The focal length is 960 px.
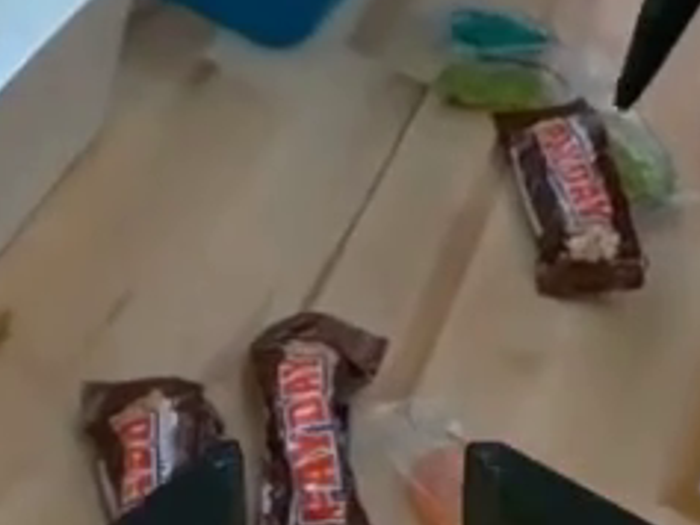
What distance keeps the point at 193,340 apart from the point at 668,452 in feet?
0.545

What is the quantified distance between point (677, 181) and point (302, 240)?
0.572ft

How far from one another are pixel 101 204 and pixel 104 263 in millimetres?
26

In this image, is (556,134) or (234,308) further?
(556,134)

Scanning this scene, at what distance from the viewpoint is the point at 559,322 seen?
0.355 m

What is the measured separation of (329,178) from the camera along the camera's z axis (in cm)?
36.7

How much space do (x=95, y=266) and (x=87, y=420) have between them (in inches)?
2.48

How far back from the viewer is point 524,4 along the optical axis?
0.468 m

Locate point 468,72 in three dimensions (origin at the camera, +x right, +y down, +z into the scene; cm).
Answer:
(4.9, -8.1, 42.0)

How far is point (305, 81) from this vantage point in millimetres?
397

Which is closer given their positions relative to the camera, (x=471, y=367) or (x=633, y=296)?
(x=471, y=367)

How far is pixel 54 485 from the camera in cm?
26.7

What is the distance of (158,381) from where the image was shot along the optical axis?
0.920 feet

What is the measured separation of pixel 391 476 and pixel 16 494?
0.373 ft

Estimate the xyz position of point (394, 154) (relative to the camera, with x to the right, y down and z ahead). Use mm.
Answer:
(16, -42, 385)

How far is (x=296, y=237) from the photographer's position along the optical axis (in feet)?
1.136

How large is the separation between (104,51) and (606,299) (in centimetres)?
20.3

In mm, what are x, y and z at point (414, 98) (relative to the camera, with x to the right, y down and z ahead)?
(26, -68, 408)

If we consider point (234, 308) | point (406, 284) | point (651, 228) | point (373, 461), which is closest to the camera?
point (373, 461)

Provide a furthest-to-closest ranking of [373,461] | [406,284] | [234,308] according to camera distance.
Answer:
[406,284]
[234,308]
[373,461]

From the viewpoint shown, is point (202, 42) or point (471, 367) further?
point (202, 42)

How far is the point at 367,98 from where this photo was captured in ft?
1.315

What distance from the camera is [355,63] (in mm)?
412
